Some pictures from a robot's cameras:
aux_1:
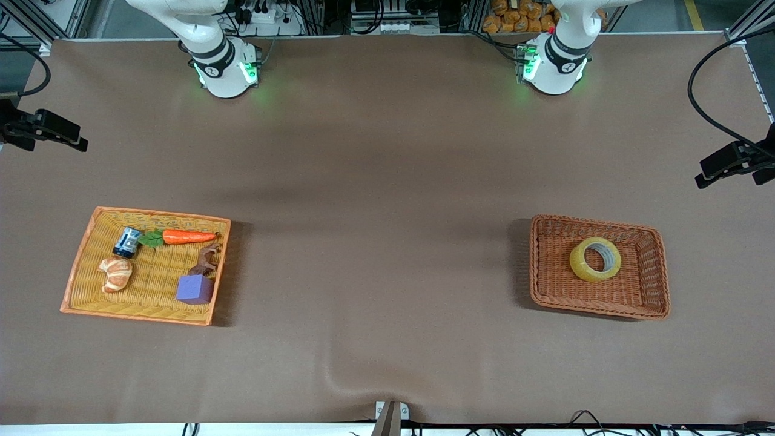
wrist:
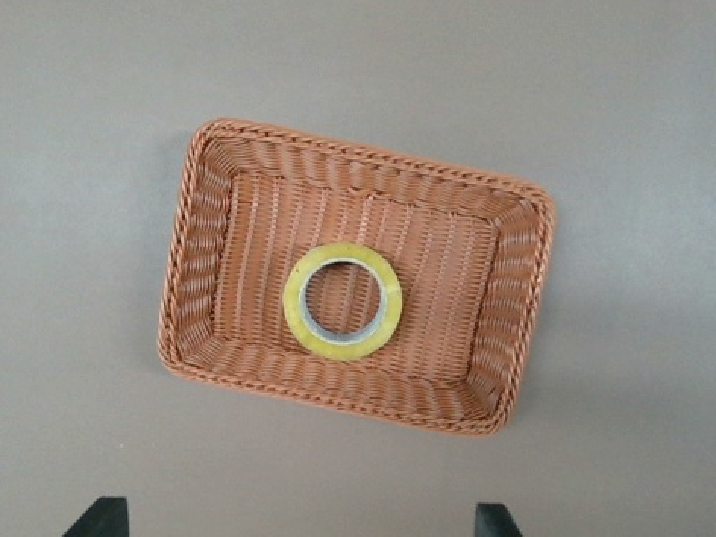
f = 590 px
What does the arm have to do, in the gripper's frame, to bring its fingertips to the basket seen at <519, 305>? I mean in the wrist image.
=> Right: 17.9 cm, then up: 3.5 cm, then forward: 39.6 cm.
